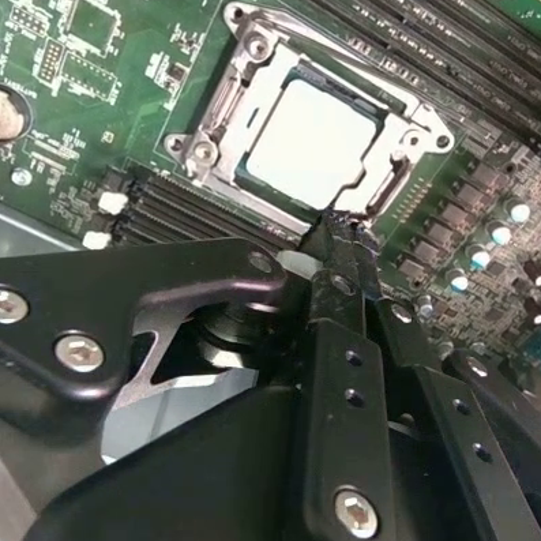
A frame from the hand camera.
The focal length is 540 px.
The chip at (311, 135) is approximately 4.1 cm in width.
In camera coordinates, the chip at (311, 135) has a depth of 21.1 cm.
